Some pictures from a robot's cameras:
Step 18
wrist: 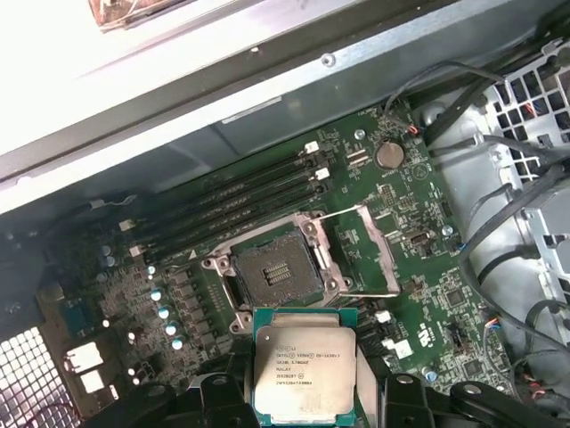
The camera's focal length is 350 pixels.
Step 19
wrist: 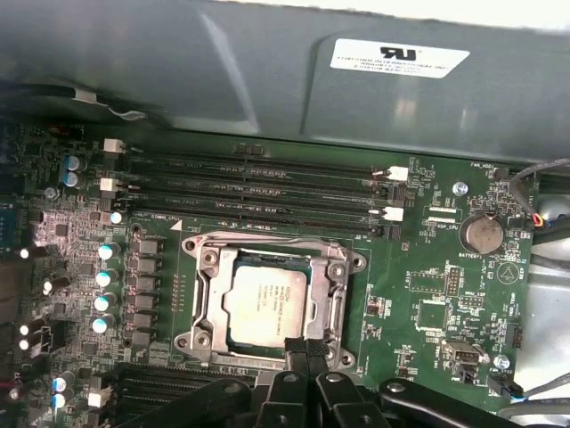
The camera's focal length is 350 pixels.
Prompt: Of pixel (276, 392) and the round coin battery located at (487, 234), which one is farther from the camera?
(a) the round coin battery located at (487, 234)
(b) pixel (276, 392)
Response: a

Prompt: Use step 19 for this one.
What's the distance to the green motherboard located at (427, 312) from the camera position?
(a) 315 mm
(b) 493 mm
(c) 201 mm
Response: c

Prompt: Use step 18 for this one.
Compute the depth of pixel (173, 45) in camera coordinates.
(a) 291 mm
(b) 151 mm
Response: a

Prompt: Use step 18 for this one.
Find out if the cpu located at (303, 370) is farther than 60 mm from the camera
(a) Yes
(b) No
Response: a

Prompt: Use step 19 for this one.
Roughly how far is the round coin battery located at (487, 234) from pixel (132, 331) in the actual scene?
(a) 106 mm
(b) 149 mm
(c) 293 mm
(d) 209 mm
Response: d

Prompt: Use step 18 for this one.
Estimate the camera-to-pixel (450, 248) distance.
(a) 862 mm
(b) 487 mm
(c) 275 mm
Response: c

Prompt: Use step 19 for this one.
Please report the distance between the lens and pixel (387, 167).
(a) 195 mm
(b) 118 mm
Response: a

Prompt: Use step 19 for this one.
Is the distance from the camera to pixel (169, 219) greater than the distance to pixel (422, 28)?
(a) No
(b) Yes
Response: b

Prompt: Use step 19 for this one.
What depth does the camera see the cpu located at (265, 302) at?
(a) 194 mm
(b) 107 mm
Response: a

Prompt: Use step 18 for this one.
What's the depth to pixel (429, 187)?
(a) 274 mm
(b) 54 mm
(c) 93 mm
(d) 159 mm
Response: a

